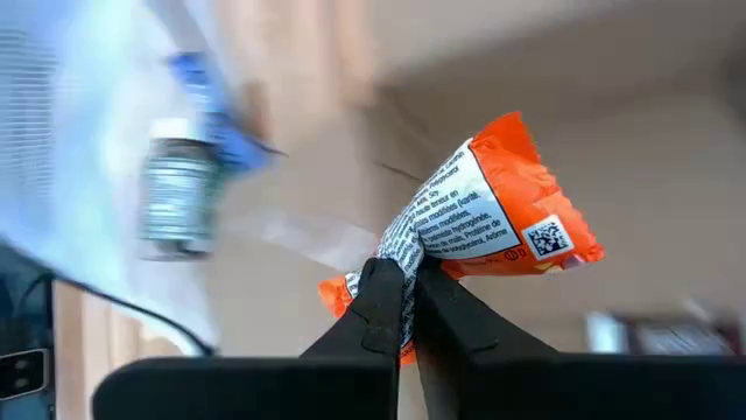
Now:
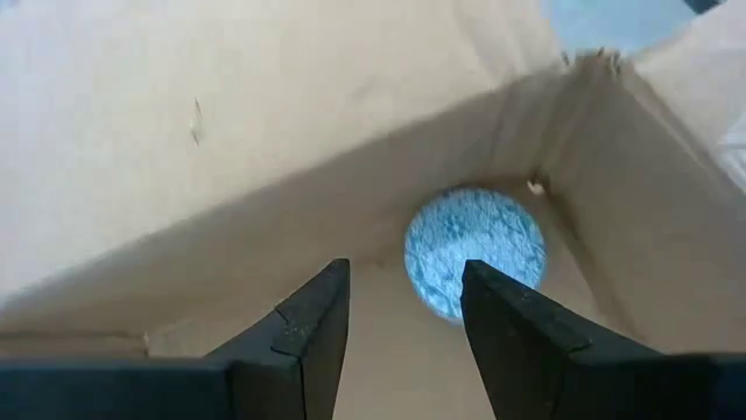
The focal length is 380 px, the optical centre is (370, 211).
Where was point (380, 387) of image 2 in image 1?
[676, 216]
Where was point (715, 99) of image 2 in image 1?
out of view
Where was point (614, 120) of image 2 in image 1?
out of view
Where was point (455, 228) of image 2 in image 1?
out of view
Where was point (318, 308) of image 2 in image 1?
on the gripper
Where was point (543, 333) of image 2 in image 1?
on the gripper
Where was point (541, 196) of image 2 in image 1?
out of view
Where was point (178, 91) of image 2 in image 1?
out of view
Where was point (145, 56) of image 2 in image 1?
out of view
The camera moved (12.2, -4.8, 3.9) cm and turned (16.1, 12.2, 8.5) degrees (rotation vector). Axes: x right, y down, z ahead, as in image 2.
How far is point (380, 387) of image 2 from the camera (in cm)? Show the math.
In image 1: (676, 216)
Lens distortion: small
Without the rotation = (676, 216) rotated by (-16.1, -12.2, -8.5) degrees = (572, 282)
Disparity in x = 572 - 380 = 192 px
Pixels from centre = 572 - 370 = 202 px
Depth = (focal length * move right - pixels from centre * move ahead) / disparity = (380 * 12.2 - 202 * 3.9) / 192 = (4636 - 787.8) / 192 = 3848.2 / 192 = 20.0 cm
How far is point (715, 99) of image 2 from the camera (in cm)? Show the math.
In image 1: out of view, so can't triangulate
Depth by eye ~ 10.6 cm
